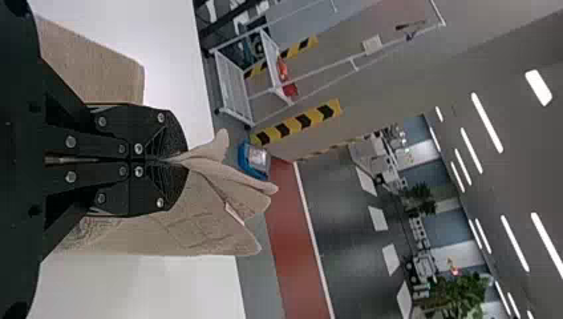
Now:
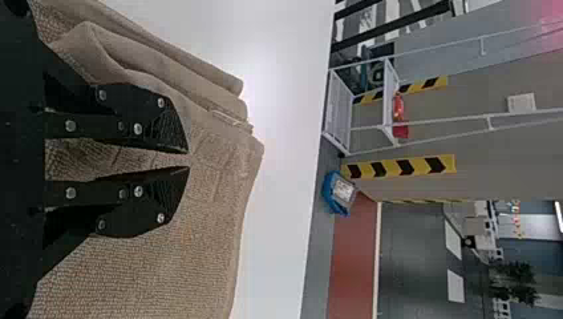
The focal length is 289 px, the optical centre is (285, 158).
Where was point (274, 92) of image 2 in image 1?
[151, 32]
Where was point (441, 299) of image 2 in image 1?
[370, 231]
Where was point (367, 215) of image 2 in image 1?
[287, 178]
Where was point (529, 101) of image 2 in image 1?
[377, 41]
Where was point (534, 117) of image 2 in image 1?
[382, 52]
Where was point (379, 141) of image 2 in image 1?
[275, 104]
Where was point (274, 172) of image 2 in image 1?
[169, 90]
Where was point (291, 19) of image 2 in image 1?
out of view
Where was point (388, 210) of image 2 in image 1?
[304, 168]
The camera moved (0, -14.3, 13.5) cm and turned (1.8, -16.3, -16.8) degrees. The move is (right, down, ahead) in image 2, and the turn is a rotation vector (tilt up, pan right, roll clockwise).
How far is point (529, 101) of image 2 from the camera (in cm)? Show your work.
In image 1: (377, 41)
Lens distortion: small
Corrected for the turn = (377, 41) rotated by (-1.8, 16.3, 16.8) degrees = (512, 82)
Parallax in y = 82 - 101 = -19 px
Pixels from centre = 82 - 158 = -76 px
Depth = (focal length × move down - pixels from centre × move ahead) / parallax = (289 × (-14.3) - (-76) × 13.5) / (-19) = (-4132.7 - (-1026)) / (-19) = -3106.7 / (-19) = 163.5 cm
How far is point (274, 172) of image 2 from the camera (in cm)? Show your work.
In image 1: (169, 90)
Lens distortion: small
Corrected for the turn = (169, 90) rotated by (-1.8, 16.3, 16.8) degrees = (277, 86)
Parallax in y = 86 - 172 = -86 px
Pixels from centre = 86 - 158 = -72 px
Depth = (focal length × move down - pixels from centre × move ahead) / parallax = (289 × (-14.3) - (-72) × 13.5) / (-86) = (-4132.7 - (-972)) / (-86) = -3160.7 / (-86) = 36.8 cm
